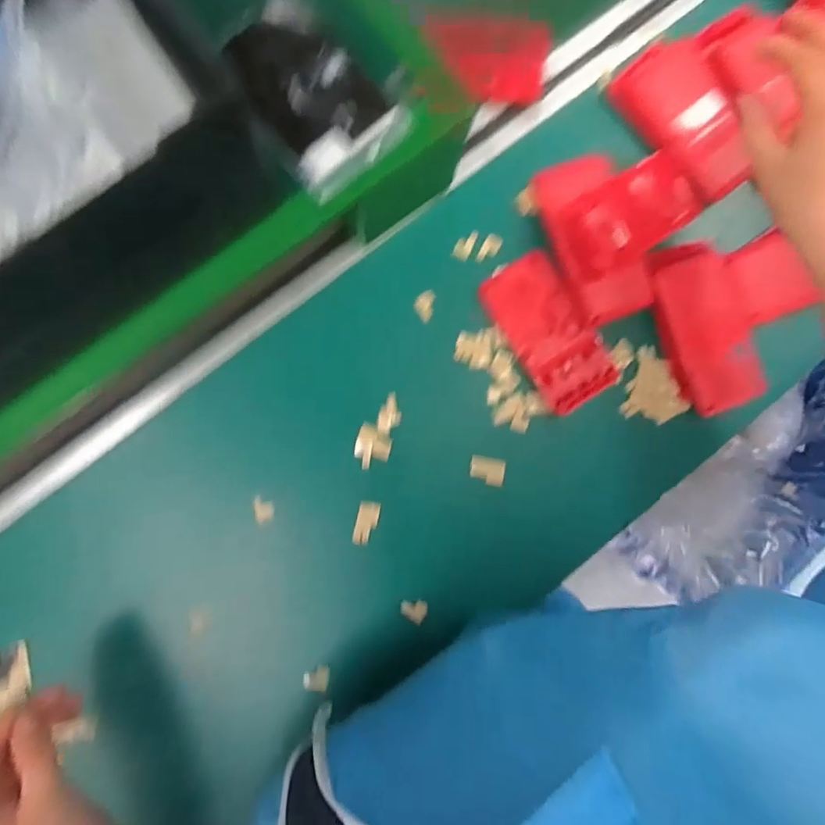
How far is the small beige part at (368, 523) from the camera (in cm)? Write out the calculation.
Edges: (371, 501), (361, 545)
Actual size ≈ 3.6 cm
Apparent size = √((371 − 361)² + (545 − 501)²) = 45 px
Focal length ≈ 540 px
Depth = focal length × actual size ÷ apparent size = 540 × 3.6 ÷ 45 = 43.2 cm
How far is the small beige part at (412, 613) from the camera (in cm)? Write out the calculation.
Edges: (400, 610), (428, 610)
Actual size ≈ 2.2 cm
Apparent size = 428 − 400 = 28 px
Depth = focal length × actual size ÷ apparent size = 540 × 2.2 ÷ 28 = 42.4 cm
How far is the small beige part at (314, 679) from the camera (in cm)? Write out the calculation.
Edges: (320, 665), (320, 693)
Actual size ≈ 2.2 cm
Apparent size = 693 − 665 = 28 px
Depth = focal length × actual size ÷ apparent size = 540 × 2.2 ÷ 28 = 42.4 cm
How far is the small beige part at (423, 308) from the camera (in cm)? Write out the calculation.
Edges: (428, 290), (423, 323)
Actual size ≈ 2.7 cm
Apparent size = √((428 − 423)² + (323 − 290)²) = 33 px
Depth = focal length × actual size ÷ apparent size = 540 × 2.7 ÷ 33 = 44.2 cm
